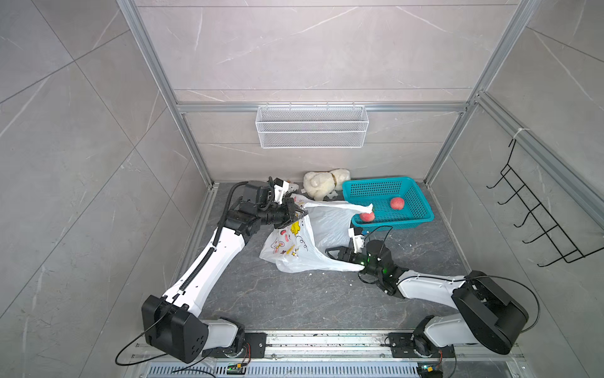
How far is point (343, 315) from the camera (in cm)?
81.8
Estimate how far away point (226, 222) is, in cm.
53.9
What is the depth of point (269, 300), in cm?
84.5
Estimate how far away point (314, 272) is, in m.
0.909
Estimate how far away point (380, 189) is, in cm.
112.6
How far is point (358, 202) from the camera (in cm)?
113.7
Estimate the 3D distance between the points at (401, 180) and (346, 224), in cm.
45.6
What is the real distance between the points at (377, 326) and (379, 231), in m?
0.386
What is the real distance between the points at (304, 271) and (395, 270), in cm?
29.0
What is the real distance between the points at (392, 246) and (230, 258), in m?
0.721
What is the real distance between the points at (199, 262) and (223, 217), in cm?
11.9
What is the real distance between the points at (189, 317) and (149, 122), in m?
0.732
